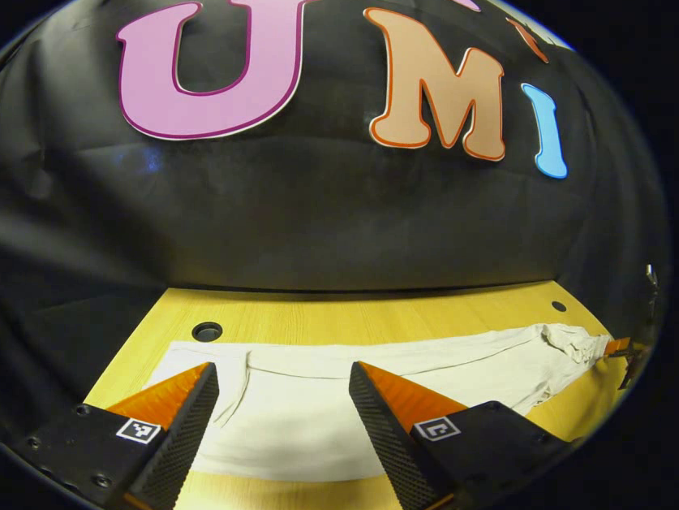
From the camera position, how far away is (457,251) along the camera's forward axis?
46.6 cm

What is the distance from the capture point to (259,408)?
25.2 centimetres

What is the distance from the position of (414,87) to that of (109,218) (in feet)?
1.781

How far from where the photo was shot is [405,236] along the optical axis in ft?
1.416

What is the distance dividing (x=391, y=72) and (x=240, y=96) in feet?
0.693

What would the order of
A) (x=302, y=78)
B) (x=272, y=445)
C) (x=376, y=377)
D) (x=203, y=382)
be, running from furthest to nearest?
1. (x=302, y=78)
2. (x=272, y=445)
3. (x=376, y=377)
4. (x=203, y=382)

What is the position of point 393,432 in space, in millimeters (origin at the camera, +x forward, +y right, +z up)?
(75, 25, -74)

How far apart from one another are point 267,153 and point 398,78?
0.230 metres

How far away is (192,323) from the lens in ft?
1.268

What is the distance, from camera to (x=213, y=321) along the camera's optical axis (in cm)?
40.2

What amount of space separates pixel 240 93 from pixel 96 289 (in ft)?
1.638

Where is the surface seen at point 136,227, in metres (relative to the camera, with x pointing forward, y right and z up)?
(0.333, -0.333, 0.054)

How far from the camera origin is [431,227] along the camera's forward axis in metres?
0.430

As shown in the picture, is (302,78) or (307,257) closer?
(302,78)

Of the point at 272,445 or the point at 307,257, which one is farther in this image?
the point at 307,257

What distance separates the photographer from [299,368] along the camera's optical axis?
1.073 feet

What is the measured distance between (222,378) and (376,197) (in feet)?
1.206

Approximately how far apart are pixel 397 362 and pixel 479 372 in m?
0.140

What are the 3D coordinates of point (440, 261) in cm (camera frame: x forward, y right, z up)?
(47.3, 19.4, -1.2)

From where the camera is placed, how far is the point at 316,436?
224mm

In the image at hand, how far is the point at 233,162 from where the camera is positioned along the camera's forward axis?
311 millimetres

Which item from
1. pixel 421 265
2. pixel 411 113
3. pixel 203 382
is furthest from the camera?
pixel 421 265

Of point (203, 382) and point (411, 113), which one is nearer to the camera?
point (203, 382)
